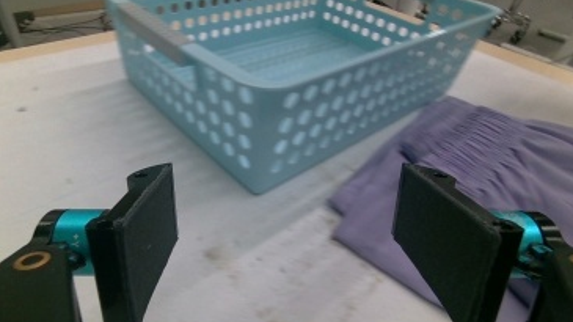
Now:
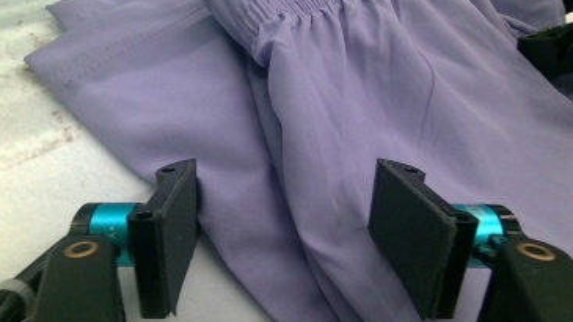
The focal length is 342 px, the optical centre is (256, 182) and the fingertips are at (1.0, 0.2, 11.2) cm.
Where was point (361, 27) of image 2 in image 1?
[514, 185]
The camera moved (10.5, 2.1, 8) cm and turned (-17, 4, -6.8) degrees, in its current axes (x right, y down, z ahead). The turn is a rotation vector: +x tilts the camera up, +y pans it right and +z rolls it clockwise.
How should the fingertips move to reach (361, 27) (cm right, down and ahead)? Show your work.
In image 1: (514, 185)
Lens distortion: small
Corrected for the turn = (514, 185) rotated by (17, -4, 6.8) degrees = (489, 113)
Shift in x = 489 - 361 = 128 px
Pixels from centre = 489 - 256 = 233 px
Depth = (focal length · move right - pixels from centre · move ahead) / shift = (342 · 10.5 - 233 · 8) / 128 = (3591 - 1864) / 128 = 1727 / 128 = 13.5 cm
Right of the camera = (x - centre x) · depth / focal length = (361 - 256) · 13.5 / 342 = 4.1 cm
Down from the camera = (y - centre y) · depth / focal length = (27 - 182) · 13.5 / 342 = -6.1 cm
From the fingertips = (right, down, depth) - fingertips = (4.1, -6.1, 13.5) - (1.0, 0.2, 11.2) = (3.1, -6.3, 2.3) cm
Between the fingers? no
